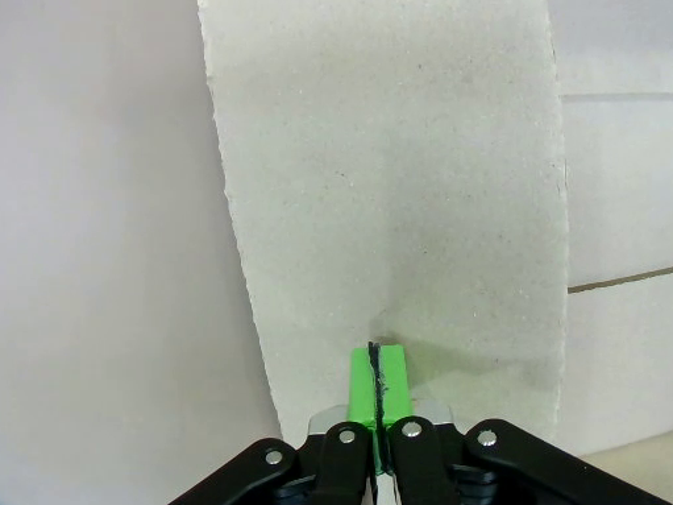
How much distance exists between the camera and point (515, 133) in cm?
12.7

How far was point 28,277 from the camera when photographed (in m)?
0.26

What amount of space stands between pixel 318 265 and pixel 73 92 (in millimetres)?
183

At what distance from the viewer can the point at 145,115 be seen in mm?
226

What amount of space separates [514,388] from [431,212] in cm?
6.8

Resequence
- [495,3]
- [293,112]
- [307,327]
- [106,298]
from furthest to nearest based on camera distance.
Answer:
1. [106,298]
2. [307,327]
3. [293,112]
4. [495,3]

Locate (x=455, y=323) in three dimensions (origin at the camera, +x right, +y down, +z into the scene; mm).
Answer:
(38, 23, 147)

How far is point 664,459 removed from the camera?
238 millimetres

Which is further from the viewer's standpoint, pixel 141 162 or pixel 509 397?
pixel 141 162

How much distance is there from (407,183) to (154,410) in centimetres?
23.4

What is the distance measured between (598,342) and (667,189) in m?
0.09

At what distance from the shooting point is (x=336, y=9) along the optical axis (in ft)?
0.41

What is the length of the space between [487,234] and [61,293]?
25.2 cm

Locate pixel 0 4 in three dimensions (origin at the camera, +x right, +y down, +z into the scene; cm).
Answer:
(-20.6, -15.0, 21.1)

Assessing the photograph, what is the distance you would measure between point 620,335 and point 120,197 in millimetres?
290

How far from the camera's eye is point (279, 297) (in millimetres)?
156

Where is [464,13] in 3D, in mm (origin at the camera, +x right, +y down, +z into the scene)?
(36, -66, 118)

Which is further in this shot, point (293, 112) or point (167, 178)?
point (167, 178)

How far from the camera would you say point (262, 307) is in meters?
0.16

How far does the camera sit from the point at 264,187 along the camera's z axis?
0.14 metres

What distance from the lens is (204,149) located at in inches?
9.00

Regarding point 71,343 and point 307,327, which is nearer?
point 307,327

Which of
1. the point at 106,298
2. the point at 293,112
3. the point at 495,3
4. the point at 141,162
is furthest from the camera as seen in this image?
the point at 106,298
